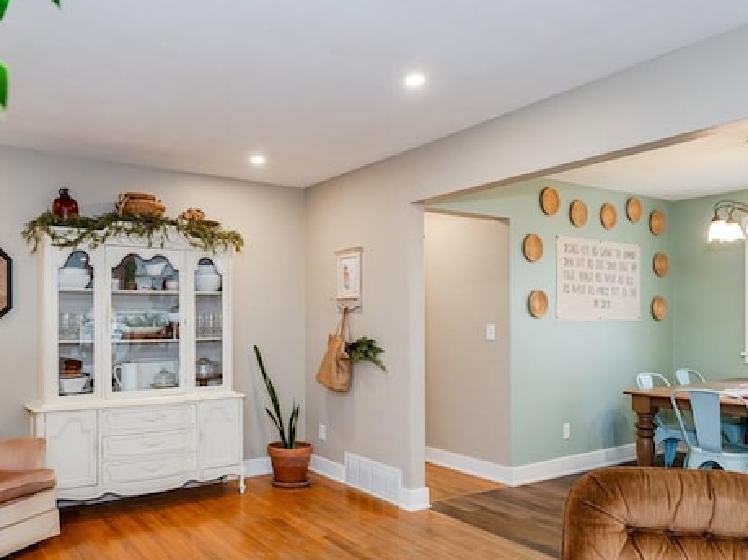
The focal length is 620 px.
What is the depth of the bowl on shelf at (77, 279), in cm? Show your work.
Opposite edges: (58, 278), (91, 278)
True size: about 22.5 cm
Apparent size = 91 - 58 = 33 px
Distance from the camera = focal length * true size / apparent size = 620 * 22.5 / 33 = 422.7 cm
